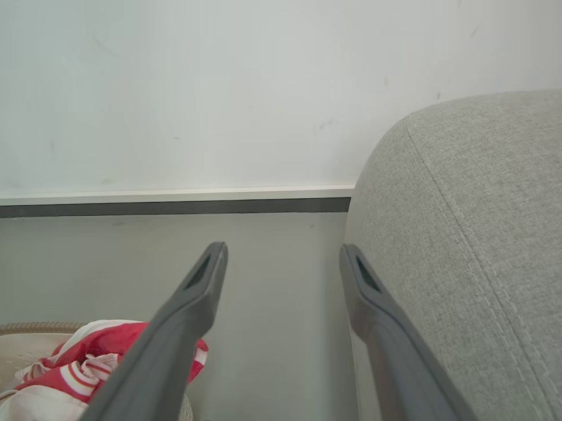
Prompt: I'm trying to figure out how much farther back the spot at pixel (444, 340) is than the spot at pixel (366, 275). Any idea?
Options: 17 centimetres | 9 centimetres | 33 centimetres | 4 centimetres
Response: 4 centimetres

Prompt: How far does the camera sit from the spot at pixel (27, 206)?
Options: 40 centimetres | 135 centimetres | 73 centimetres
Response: 73 centimetres

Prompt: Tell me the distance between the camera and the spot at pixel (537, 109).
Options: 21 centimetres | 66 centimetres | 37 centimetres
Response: 21 centimetres

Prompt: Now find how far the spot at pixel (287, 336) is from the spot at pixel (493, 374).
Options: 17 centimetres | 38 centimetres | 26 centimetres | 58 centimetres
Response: 38 centimetres

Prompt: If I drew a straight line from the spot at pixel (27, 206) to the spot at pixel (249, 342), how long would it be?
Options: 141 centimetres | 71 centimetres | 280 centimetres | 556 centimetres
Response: 71 centimetres

